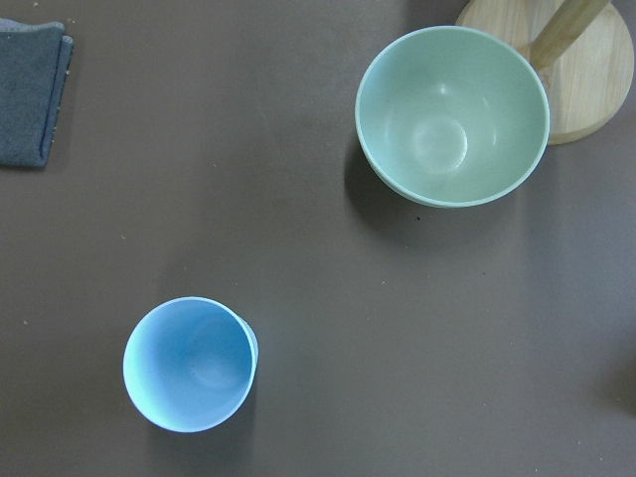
I want to know how far the blue cup @ (189, 364) is from the camera.
[A] 16.7 cm
[B] 24.0 cm
[C] 34.5 cm
C
Estimate how far from the lens the spot at pixel (414, 73) is.
[A] 76.1 cm
[B] 35.5 cm
B
What is the distance between the camera and the spot at pixel (219, 296)?
[A] 35.7 cm
[B] 73.8 cm
[C] 152.5 cm
A
In terms of distance from the camera, by what margin does the spot at pixel (171, 41) exceed the spot at pixel (87, 432)?
[A] 1.3 cm
[B] 0.7 cm
[C] 5.5 cm
[D] 2.7 cm
C
From the camera, how far is the spot at pixel (480, 295)?
[A] 35.4 cm
[B] 10.2 cm
[C] 66.0 cm
[D] 19.0 cm
A
What distance separates the spot at pixel (346, 243) from the camera?
[A] 76.4 cm
[B] 36.3 cm
B
